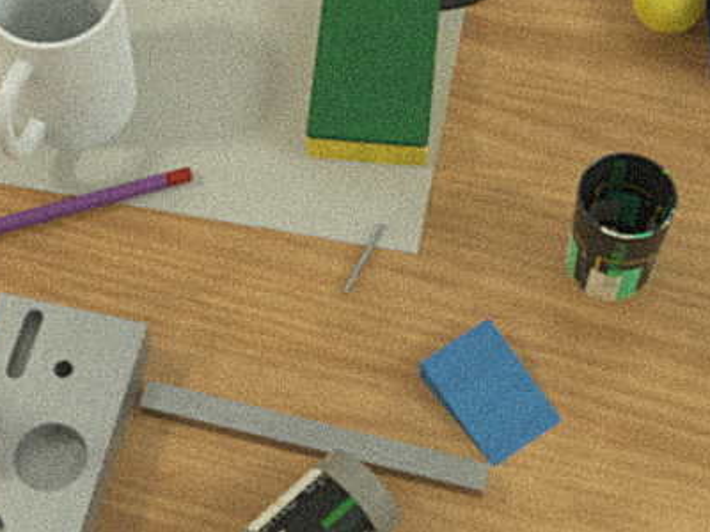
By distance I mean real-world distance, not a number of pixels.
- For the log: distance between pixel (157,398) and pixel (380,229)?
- roughly 15 cm
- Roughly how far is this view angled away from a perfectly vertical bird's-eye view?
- roughly 29 deg
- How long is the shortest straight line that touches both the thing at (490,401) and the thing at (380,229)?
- roughly 6 cm
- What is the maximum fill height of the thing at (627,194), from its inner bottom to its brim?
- roughly 6 cm
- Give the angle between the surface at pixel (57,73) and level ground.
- roughly 90 deg
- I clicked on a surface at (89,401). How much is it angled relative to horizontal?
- roughly 0 deg
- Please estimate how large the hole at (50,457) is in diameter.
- roughly 4 cm
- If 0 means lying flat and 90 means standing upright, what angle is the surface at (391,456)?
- roughly 1 deg
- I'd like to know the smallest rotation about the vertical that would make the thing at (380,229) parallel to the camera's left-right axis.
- roughly 65 deg
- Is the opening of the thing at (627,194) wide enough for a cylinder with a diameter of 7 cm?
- no
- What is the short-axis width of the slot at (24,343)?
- roughly 1 cm
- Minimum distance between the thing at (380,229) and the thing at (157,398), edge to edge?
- roughly 8 cm
